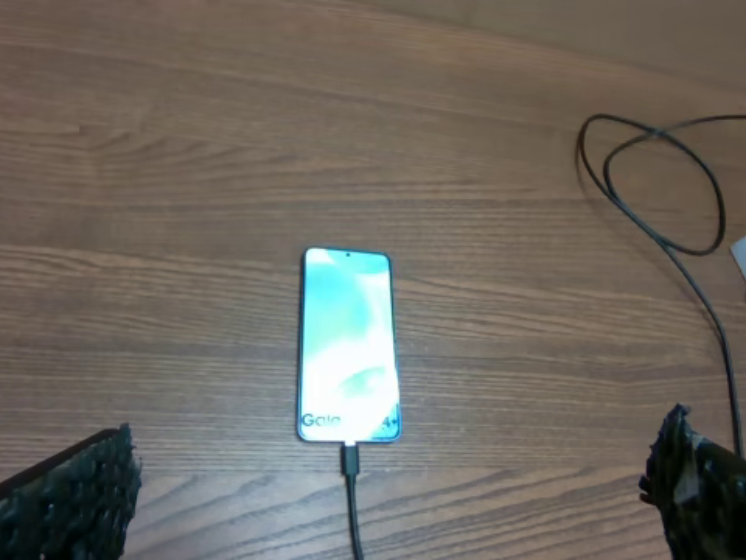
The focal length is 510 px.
I need to center on the phone. Shift left or right?
left
How far in front of the end effector tip, along its axis, is the phone, in centimetres? Round it. Leave out the unit.
25
